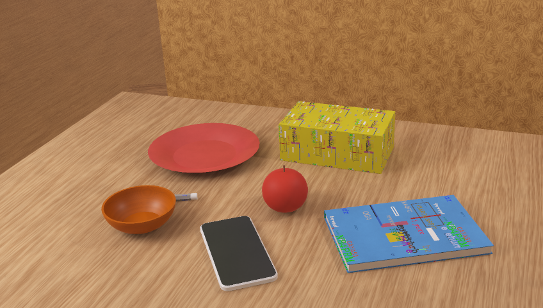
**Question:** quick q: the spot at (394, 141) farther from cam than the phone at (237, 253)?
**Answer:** yep

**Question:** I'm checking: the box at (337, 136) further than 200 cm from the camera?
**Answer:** nope

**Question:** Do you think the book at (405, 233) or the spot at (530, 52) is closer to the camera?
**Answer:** the book at (405, 233)

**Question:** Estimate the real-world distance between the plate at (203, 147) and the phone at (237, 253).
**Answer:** roughly 33.0 cm

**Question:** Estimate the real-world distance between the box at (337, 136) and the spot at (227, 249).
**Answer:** roughly 28.3 cm

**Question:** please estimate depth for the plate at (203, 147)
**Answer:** roughly 115.6 cm

